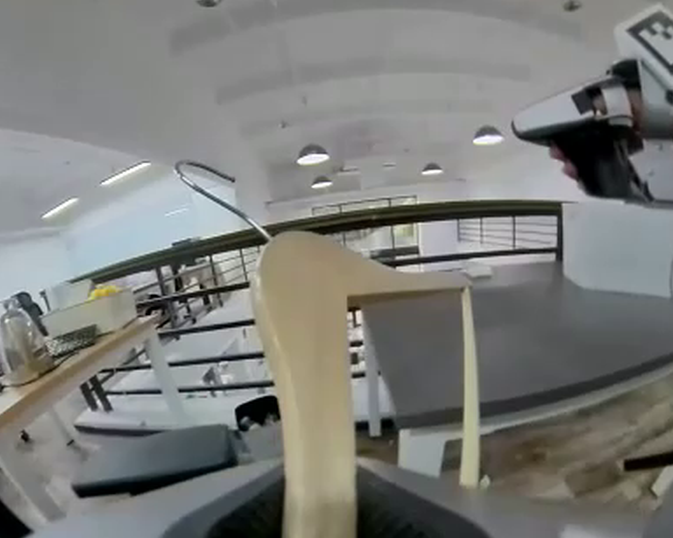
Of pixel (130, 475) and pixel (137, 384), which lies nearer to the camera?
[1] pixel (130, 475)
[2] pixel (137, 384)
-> 1
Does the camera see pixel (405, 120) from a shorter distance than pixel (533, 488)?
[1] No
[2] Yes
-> 1
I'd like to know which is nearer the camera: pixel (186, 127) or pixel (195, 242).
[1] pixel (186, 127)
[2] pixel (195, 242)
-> 2
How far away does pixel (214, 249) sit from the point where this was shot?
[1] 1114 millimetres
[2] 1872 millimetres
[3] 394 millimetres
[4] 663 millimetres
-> 1
